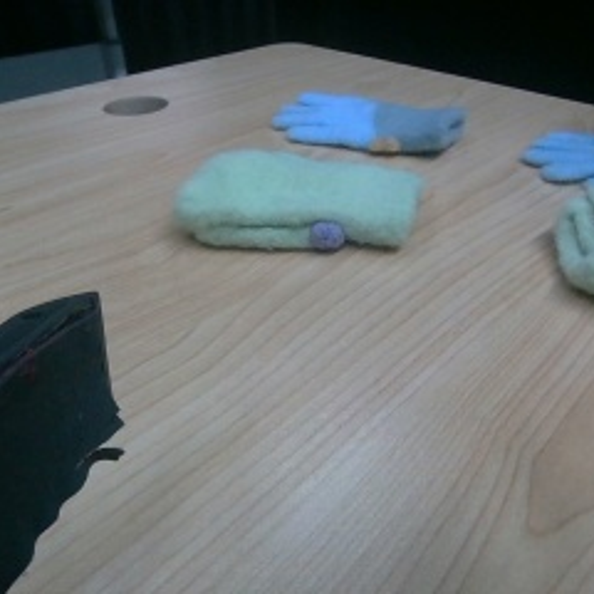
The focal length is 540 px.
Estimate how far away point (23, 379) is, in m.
0.069
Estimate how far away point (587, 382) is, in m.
0.179
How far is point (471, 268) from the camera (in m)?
0.235
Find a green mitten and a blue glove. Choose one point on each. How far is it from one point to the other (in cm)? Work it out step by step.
Green mitten: pixel (273, 201), depth: about 24.3 cm
Blue glove: pixel (342, 120), depth: about 36.4 cm
Offset across the image: about 8.5 cm
Depth offset = 36.4 - 24.3 = 12.1 cm
Straight-line distance = sqrt(offset across the image^2 + depth offset^2) = sqrt(8.5^2 + 12.1^2) = 14.8 cm
